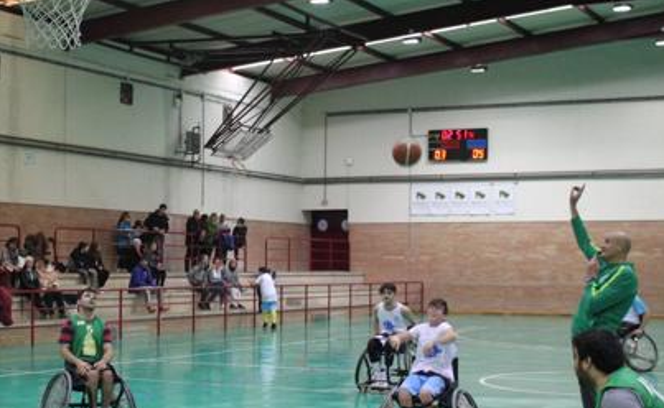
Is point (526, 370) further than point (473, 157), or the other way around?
point (473, 157)

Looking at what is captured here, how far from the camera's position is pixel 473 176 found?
3564cm

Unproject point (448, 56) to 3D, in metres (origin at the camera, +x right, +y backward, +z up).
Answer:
(3.59, -34.12, 4.56)

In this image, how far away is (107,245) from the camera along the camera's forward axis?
28.1 metres

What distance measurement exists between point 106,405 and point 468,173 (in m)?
26.2

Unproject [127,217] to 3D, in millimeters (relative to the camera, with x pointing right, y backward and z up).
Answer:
(-5343, -27990, -362)

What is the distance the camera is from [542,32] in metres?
33.1

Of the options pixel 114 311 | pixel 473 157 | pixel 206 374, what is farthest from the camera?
pixel 473 157

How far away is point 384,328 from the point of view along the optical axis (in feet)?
45.7

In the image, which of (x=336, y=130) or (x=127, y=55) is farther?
(x=336, y=130)

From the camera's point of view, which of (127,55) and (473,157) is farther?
(473,157)

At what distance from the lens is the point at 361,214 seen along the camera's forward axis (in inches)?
1470

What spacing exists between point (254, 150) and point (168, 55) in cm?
515

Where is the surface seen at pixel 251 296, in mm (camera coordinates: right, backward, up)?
(-2293, -30594, -2645)

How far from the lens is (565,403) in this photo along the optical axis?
44.2 feet

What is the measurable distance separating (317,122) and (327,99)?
34.7 inches

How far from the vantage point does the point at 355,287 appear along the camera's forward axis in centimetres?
3638

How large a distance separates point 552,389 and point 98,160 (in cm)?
1633

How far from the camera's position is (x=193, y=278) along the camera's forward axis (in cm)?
2796

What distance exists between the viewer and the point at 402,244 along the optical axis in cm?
3663

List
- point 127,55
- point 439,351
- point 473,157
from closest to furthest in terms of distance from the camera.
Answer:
point 439,351, point 127,55, point 473,157

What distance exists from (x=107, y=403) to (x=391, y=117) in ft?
88.6

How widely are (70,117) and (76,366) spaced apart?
17.7 metres
